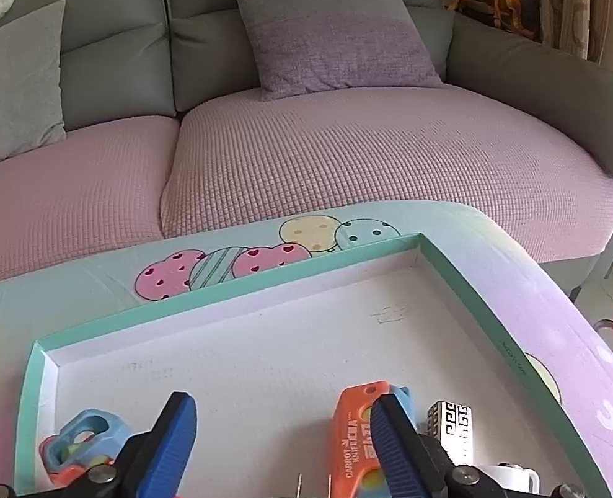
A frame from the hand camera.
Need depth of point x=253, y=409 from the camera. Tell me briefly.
The depth is 20.1 cm.
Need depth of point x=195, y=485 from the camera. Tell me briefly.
The depth is 16.4 cm.
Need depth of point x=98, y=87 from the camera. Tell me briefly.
The depth is 72.6 cm.
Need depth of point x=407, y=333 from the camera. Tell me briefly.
The depth is 23.9 cm.
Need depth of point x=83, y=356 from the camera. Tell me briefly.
The depth is 22.6 cm.
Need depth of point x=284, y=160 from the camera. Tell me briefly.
The depth is 46.5 cm.
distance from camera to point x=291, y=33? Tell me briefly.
The camera is 68.1 cm from point x=291, y=33.
